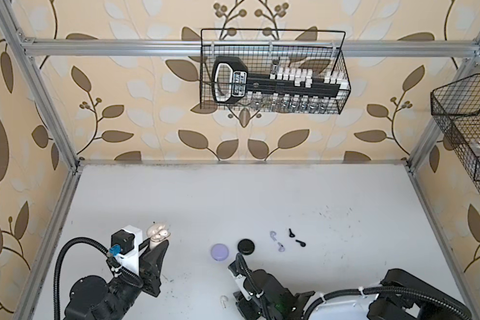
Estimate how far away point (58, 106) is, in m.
1.094
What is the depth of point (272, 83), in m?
0.844
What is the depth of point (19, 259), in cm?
97.1
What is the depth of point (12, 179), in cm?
91.7
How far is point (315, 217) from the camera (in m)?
1.087
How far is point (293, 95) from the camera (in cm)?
87.6
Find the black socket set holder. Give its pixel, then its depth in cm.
(232, 81), 85.1 cm
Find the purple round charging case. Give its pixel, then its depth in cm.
(218, 252), 99.5 cm
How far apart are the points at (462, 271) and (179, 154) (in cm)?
93.1
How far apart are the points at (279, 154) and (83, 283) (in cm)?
84.7
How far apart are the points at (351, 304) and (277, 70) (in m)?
0.534
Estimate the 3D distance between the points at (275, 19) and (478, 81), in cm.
56.1
